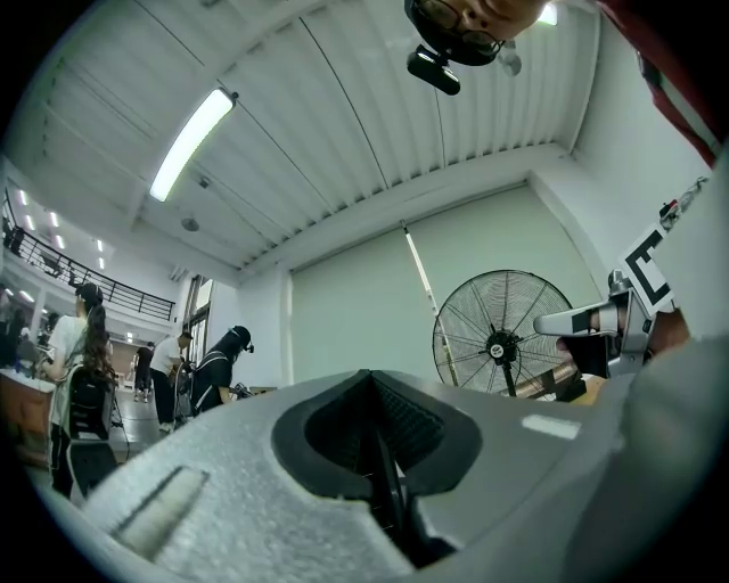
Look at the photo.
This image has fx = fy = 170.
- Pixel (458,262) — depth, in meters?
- around 1.609 m
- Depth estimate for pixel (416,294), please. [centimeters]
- around 167.8 cm
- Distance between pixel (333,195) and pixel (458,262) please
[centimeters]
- around 156.3 cm
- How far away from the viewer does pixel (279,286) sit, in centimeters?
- around 222.3 cm
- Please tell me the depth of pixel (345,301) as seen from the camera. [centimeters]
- around 196.0 cm
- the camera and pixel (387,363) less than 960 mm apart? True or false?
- false
